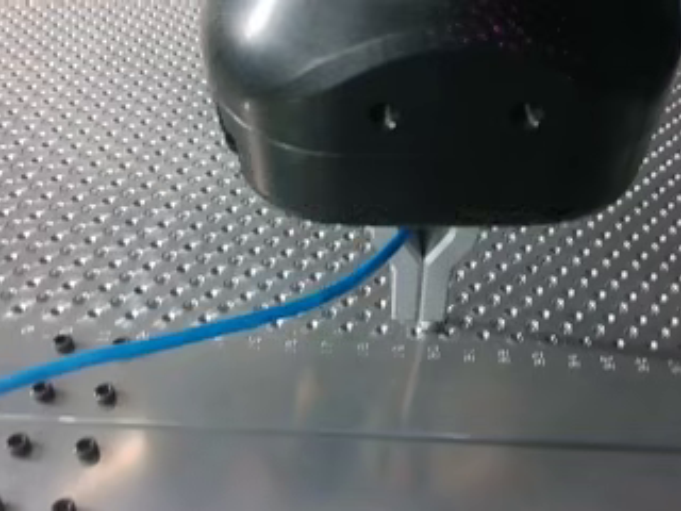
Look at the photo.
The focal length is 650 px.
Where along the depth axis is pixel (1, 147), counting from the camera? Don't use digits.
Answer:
Forty-eight centimetres.
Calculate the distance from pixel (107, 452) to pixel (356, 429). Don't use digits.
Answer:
Twelve centimetres.
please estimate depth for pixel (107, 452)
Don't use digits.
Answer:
Thirty centimetres.
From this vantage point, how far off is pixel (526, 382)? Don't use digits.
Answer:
Thirty-five centimetres.
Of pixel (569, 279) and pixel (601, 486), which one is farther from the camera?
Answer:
Pixel (569, 279).
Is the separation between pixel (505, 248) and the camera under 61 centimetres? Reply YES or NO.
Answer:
YES.
